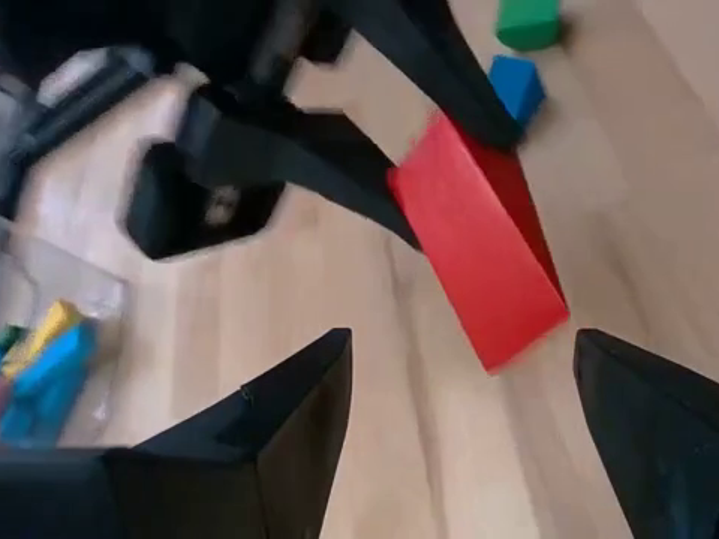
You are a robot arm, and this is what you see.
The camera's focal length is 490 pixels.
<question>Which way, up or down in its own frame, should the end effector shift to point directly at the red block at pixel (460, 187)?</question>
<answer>Up.</answer>
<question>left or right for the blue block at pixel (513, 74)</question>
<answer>Right.</answer>
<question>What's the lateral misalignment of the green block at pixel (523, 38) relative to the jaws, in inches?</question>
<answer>2.1 in right.</answer>
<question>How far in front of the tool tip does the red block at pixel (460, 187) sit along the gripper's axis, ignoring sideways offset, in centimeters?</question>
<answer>Approximately 2.7 cm.</answer>
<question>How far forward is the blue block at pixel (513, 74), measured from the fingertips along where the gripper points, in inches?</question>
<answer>Approximately 7.8 in.</answer>
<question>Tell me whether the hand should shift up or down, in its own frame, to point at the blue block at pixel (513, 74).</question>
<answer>Up.</answer>
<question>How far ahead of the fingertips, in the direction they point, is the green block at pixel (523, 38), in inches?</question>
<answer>Approximately 9.1 in.</answer>
